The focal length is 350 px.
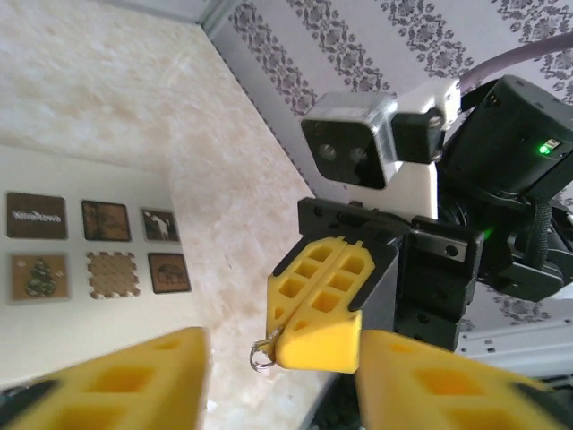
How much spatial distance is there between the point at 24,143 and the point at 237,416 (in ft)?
1.236

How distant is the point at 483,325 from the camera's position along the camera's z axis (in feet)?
2.351

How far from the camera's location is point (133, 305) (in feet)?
0.930

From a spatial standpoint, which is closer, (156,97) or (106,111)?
(106,111)

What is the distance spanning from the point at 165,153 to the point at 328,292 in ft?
1.388

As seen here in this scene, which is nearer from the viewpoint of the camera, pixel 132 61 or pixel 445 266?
pixel 445 266

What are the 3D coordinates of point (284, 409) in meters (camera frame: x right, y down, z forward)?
(0.005, 0.239, 0.436)

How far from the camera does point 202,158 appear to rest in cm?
56.8

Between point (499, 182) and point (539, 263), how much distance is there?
7.1 centimetres

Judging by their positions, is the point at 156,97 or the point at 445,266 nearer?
the point at 445,266

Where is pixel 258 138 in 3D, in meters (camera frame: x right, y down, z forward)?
(-0.045, -0.162, 0.718)

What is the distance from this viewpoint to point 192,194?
0.512 meters

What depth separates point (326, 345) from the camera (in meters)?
0.149

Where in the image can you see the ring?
(260,358)

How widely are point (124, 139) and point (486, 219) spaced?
1.428 ft

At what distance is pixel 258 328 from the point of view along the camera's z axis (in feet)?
1.548

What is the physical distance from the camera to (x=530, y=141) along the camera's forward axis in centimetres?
19.2

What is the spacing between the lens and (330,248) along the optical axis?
0.179 metres
